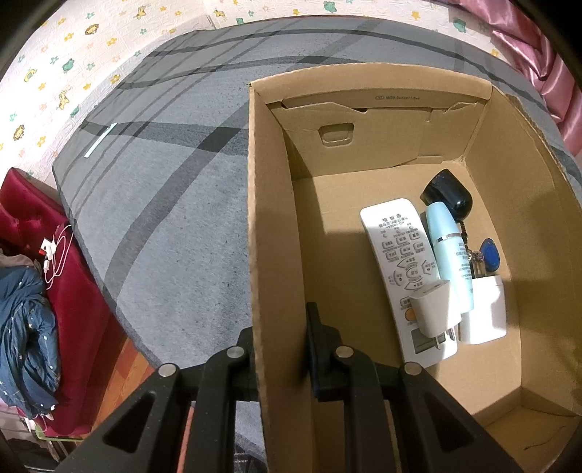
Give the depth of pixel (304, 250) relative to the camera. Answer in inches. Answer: 7.6 in, roughly.
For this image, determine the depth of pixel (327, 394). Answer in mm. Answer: 68 mm.
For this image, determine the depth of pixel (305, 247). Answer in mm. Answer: Close to 194 mm.
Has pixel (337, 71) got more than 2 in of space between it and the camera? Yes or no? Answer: yes
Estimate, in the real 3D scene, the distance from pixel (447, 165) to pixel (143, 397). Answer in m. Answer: Around 0.302 m.
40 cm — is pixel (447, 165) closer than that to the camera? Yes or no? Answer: yes
